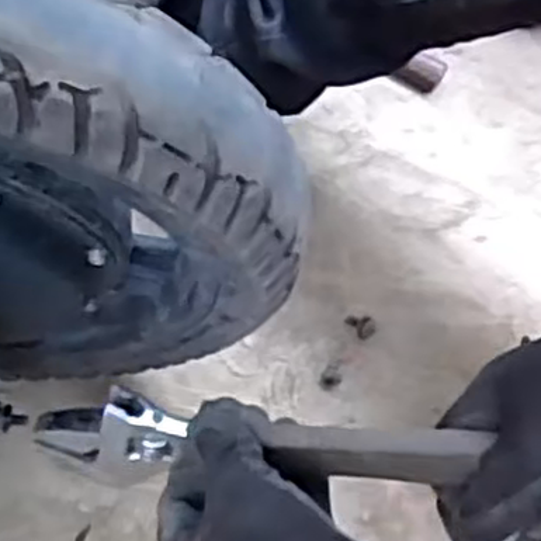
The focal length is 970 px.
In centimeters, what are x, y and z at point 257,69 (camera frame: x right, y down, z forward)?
(-0.7, -11.5, 54.7)

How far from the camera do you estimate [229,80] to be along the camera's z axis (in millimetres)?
317

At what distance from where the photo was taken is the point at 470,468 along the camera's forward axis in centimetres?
41.0

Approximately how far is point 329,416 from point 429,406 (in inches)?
2.38

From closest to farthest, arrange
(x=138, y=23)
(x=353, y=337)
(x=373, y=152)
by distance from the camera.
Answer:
(x=138, y=23)
(x=353, y=337)
(x=373, y=152)

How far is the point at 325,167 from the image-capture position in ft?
2.259

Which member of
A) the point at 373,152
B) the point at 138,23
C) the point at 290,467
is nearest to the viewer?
the point at 138,23

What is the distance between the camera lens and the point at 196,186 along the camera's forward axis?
1.017ft

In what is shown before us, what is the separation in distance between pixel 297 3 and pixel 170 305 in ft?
0.607

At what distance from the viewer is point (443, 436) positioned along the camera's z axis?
0.415 metres

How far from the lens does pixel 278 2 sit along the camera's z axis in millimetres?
532

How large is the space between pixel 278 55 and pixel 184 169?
0.256m

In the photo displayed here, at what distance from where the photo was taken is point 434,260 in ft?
2.154

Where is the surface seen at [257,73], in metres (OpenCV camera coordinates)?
(-0.007, -0.113, 0.548)

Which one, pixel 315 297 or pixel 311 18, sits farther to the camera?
pixel 315 297

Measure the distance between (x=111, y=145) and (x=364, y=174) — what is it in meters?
0.425

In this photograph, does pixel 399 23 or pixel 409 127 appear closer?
pixel 399 23

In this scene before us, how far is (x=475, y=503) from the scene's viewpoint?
0.401 meters

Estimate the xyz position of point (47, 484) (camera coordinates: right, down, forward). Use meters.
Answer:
(-0.129, 0.123, 0.563)

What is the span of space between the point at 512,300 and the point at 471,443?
249 mm

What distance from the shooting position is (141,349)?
1.667 ft

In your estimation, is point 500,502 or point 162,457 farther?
point 162,457

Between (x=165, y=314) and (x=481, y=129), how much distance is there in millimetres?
349
